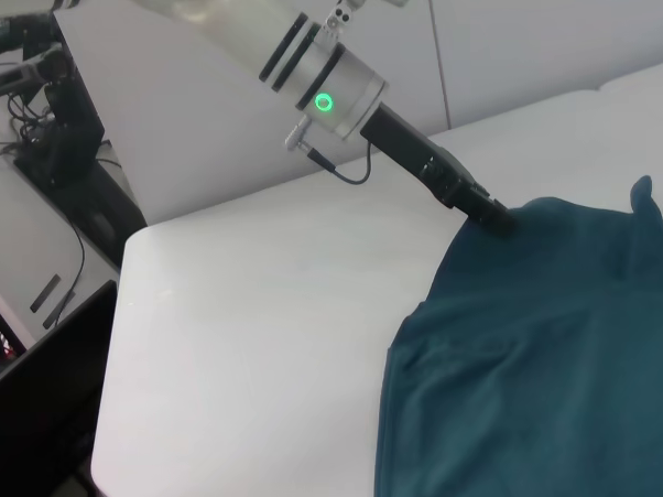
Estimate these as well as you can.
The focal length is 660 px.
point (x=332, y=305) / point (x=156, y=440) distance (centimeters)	17.8
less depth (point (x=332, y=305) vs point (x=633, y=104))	point (x=332, y=305)
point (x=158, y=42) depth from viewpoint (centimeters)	72.8
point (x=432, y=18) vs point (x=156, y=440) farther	point (x=432, y=18)
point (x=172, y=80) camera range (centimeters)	75.2
